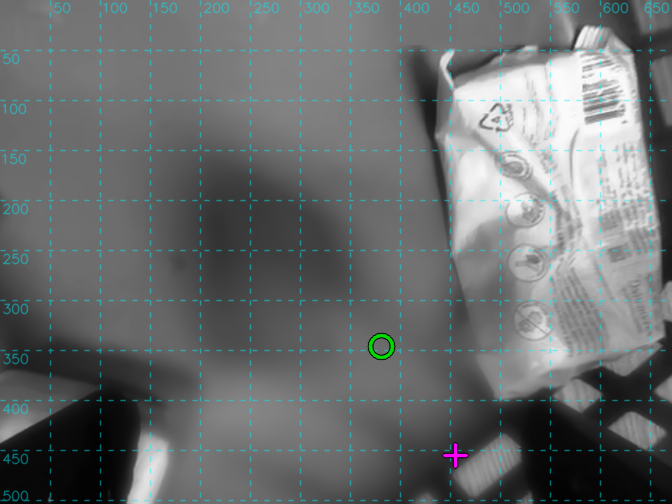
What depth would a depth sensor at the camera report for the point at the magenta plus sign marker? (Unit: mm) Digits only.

172

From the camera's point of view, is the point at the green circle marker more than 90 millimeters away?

Yes

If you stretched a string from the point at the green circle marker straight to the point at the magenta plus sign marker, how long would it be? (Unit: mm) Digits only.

51

